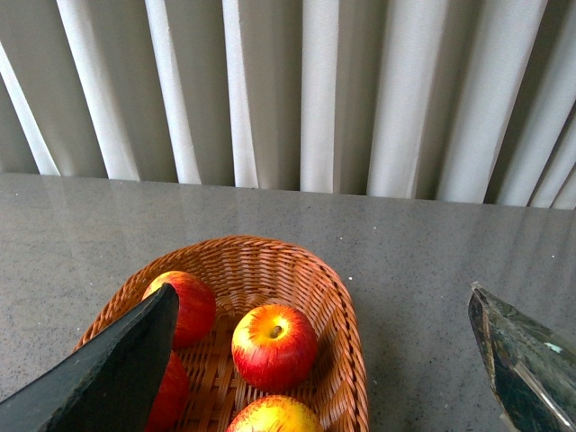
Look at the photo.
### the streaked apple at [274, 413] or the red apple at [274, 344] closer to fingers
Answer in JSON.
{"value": "streaked apple"}

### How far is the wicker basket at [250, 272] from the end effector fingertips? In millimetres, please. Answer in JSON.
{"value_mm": 340}

